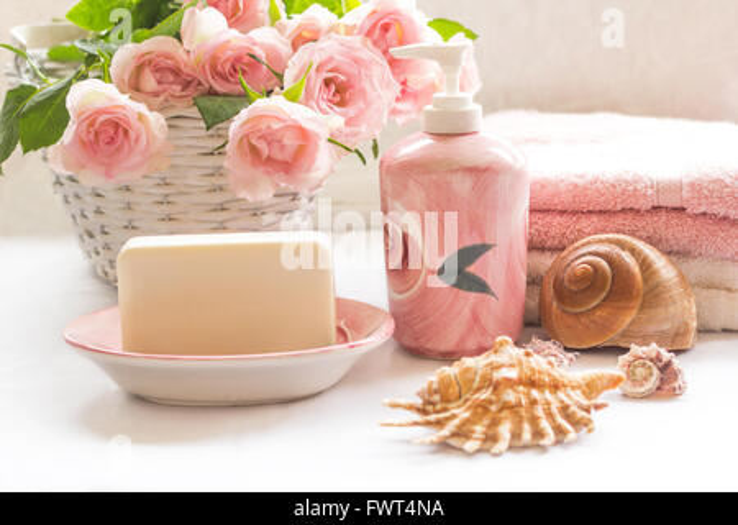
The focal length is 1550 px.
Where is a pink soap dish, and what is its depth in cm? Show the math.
Location: (232, 368)
Endpoints: (71, 345), (392, 332)
Apparent span = √((392 − 71)² + (345 − 332)²) = 321 px
Actual span ≈ 13.8 cm
Depth = focal length × actual span ÷ apparent span = 1550 × 13.8 ÷ 321 = 66.6 cm
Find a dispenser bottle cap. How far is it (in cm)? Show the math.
Location: (451, 99)
Endpoints: (430, 45), (463, 133)
Apparent span = √((463 − 430)² + (133 − 45)²) = 94 px
Actual span ≈ 4.3 cm
Depth = focal length × actual span ÷ apparent span = 1550 × 4.3 ÷ 94 = 70.9 cm
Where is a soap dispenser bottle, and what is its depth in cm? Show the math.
Location: (453, 223)
Endpoints: (446, 46), (460, 355)
Apparent span = √((460 − 446)² + (355 − 46)²) = 309 px
Actual span ≈ 14.3 cm
Depth = focal length × actual span ÷ apparent span = 1550 × 14.3 ÷ 309 = 71.7 cm
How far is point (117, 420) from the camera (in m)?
0.670
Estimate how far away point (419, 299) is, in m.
0.724
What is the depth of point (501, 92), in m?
1.012
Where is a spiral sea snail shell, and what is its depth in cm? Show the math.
Location: (617, 296)
Endpoints: (543, 284), (696, 309)
Apparent span = √((696 − 543)² + (309 − 284)²) = 155 px
Actual span ≈ 7.3 cm
Depth = focal length × actual span ÷ apparent span = 1550 × 7.3 ÷ 155 = 73.0 cm
